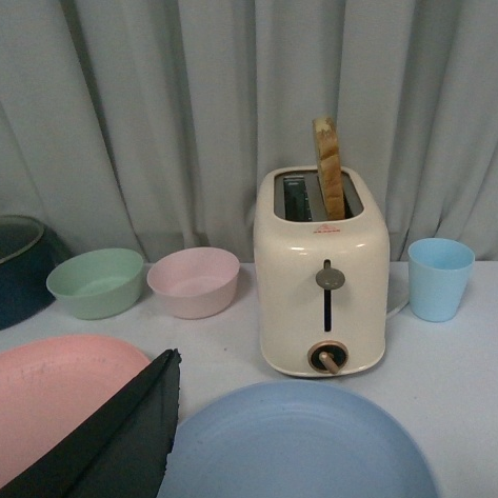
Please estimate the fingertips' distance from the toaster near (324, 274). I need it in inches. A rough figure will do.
10

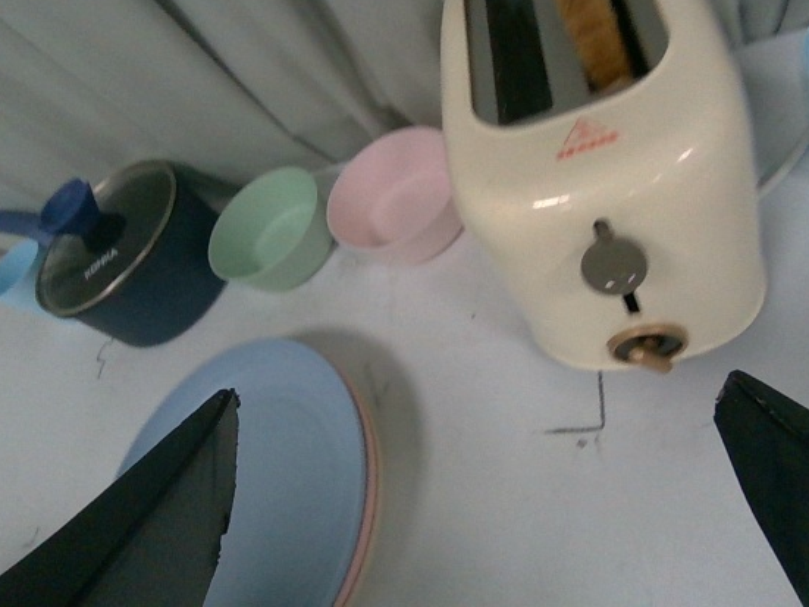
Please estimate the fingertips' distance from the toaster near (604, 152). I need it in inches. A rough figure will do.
6

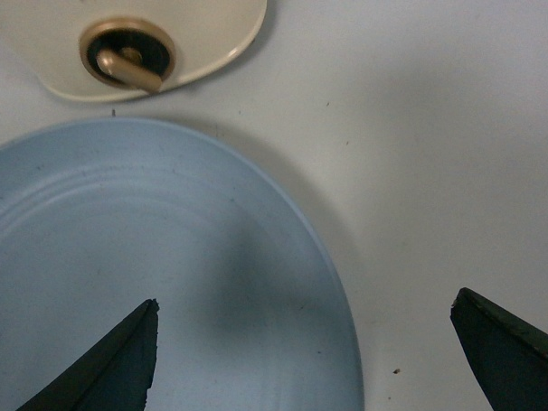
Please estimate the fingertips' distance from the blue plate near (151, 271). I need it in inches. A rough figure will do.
3

